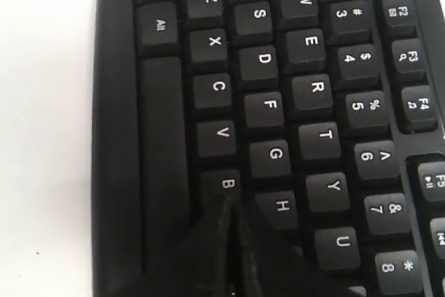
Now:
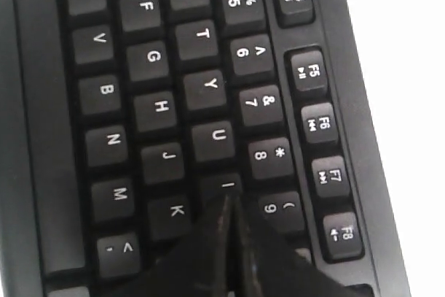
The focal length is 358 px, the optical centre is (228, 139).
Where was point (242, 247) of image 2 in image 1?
on the gripper
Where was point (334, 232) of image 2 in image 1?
out of view
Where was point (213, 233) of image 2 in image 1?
on the gripper
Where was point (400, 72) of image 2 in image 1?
out of view
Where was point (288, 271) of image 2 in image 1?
on the gripper
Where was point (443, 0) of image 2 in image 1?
out of view
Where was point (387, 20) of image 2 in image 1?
out of view
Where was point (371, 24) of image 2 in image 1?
out of view
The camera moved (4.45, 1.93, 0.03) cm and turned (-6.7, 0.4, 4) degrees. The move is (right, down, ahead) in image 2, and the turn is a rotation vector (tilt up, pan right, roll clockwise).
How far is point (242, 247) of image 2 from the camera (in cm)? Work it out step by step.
In image 1: it moves with the camera, so can't triangulate
Depth ≈ 8.5 cm
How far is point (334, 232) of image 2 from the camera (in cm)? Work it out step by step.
In image 1: out of view, so can't triangulate
Depth ≈ 12.4 cm
